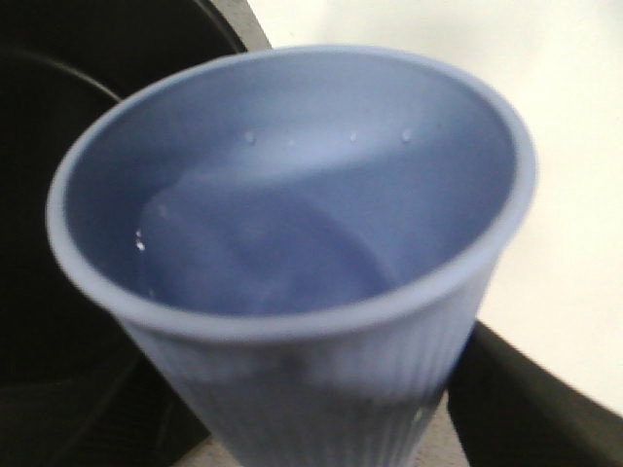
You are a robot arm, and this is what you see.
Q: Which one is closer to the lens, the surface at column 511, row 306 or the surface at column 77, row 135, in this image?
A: the surface at column 77, row 135
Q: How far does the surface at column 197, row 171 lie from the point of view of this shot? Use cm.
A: 11.7 cm
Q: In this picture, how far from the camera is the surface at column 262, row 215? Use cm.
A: 13.0 cm
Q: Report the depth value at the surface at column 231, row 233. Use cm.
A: 12.7 cm
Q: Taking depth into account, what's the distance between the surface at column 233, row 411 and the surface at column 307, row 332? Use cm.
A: 2.9 cm
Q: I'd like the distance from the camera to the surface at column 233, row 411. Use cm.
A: 7.7 cm
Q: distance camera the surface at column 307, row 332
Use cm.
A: 5.8 cm
